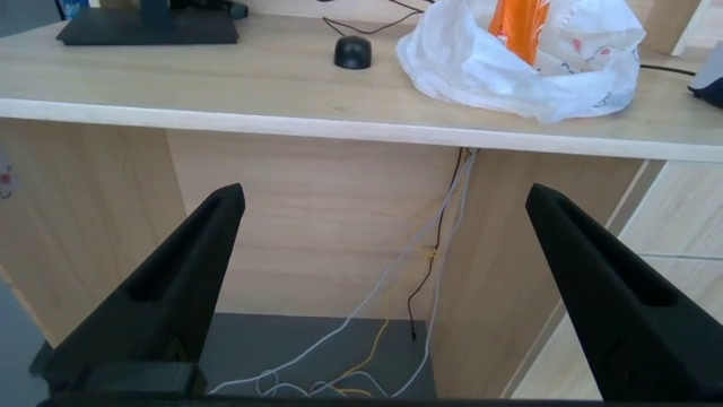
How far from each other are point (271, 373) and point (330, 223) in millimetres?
508

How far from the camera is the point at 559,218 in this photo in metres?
0.11

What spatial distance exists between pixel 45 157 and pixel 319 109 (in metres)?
0.46

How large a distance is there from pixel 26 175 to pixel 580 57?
0.81 m

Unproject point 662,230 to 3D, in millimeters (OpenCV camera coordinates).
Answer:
(383, 25, 459)

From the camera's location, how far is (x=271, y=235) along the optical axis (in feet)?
3.48

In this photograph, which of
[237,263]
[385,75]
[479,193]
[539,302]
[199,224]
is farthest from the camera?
[237,263]

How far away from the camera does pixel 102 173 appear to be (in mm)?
659

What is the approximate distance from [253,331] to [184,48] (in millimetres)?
938

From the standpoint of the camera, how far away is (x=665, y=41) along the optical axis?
690 millimetres

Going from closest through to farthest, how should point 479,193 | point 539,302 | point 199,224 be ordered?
point 199,224 → point 539,302 → point 479,193

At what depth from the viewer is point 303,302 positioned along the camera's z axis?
1.25m

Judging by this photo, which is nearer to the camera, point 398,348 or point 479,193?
point 479,193

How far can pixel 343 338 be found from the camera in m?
1.20

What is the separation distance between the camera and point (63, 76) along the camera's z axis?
421 millimetres

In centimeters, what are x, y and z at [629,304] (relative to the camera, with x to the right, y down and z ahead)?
(6.0, 2.1, 8.1)

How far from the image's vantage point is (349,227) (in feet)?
3.40

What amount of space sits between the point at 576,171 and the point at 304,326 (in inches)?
38.20

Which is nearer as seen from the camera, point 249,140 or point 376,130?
point 376,130

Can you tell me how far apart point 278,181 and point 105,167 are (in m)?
0.38

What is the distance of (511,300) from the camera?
68.7 centimetres

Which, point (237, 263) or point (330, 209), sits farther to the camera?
point (237, 263)

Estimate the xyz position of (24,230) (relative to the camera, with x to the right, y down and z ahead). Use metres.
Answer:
(-0.493, 0.029, 0.538)
